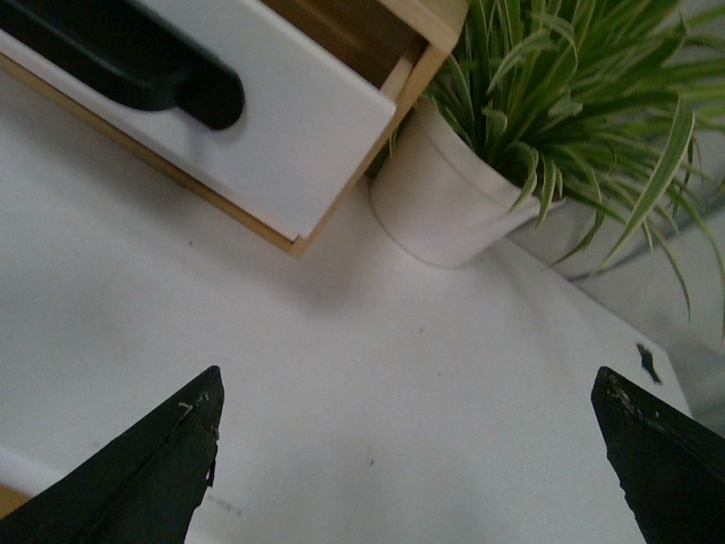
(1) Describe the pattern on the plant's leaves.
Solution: Green with pale stripes
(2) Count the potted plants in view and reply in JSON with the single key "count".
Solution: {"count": 1}
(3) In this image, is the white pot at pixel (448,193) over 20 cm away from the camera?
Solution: Yes
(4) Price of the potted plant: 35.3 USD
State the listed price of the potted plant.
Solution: The potted plant is listed at 35.3 USD.
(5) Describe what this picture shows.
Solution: A white surface holds a wooden unit with a white front and black handle beside a leafy green plant in a white pot, with two dark gripper fingers at the lower edges.
